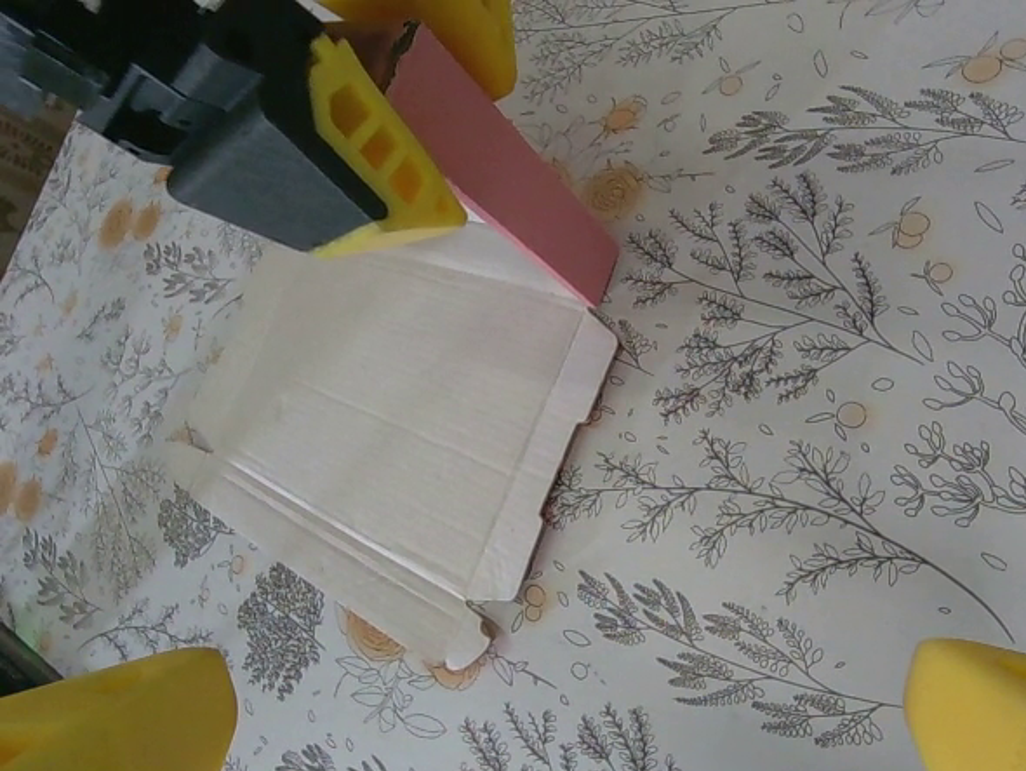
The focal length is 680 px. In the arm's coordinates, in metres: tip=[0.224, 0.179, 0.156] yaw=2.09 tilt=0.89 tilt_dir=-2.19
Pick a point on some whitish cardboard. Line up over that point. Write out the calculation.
Whitish cardboard: at (388, 413)
Where the gripper would land: (778, 661)
Gap right in the image: about -0.163 m
Gap up in the image: about 0.112 m
Image right, in the arm's axes = (cos(yaw), sin(yaw)) = (cos(2.09), sin(2.09)) = (-0.496, 0.868)
Image up, in the arm's axes = (-sin(yaw), cos(yaw)) = (-0.868, -0.496)
Move = gap right * image right + gap up * image up = -0.163 * (-0.496, 0.868) + 0.112 * (-0.868, -0.496) = (-0.016, -0.197) m
Target = tip + move = (0.224, 0.179) + (-0.016, -0.197) = (0.208, -0.018) m
Length of the move = sqrt((-0.016)^2 + (-0.197)^2) = 0.198 m
Lined up already (within 0.02 m)? 0.198 >= 0.02, so no
